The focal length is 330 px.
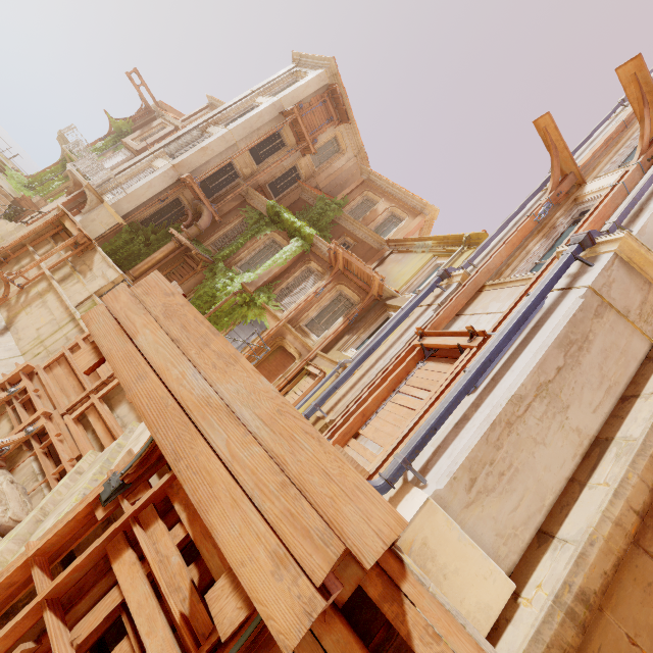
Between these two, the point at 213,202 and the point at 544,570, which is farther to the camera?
the point at 213,202

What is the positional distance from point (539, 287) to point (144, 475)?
4904 millimetres

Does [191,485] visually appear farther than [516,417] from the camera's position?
No

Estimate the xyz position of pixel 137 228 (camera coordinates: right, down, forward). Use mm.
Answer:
(-10108, -5258, 17438)

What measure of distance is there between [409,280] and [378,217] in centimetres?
724

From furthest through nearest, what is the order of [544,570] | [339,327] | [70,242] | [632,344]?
[339,327] > [70,242] > [632,344] > [544,570]

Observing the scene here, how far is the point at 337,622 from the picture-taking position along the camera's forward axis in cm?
222

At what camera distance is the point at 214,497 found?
146cm

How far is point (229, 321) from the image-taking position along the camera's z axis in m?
15.6

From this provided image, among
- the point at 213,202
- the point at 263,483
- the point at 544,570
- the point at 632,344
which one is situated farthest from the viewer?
the point at 213,202

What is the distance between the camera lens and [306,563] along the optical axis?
1.26 meters

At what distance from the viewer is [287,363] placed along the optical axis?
15.0 metres

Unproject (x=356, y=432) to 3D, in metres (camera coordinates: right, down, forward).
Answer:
(0.50, 1.76, 5.44)

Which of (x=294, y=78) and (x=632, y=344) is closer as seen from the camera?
(x=632, y=344)

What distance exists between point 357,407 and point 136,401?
413 cm

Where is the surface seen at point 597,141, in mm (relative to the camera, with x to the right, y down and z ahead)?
(7169, -4901, 8641)

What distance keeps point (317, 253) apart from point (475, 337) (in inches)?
521

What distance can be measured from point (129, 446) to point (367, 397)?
3955mm

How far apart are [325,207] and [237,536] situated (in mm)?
21413

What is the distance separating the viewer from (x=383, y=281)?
14227mm

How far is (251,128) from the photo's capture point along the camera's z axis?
1919 cm

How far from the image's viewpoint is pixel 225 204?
746 inches

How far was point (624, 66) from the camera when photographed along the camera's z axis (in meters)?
5.91
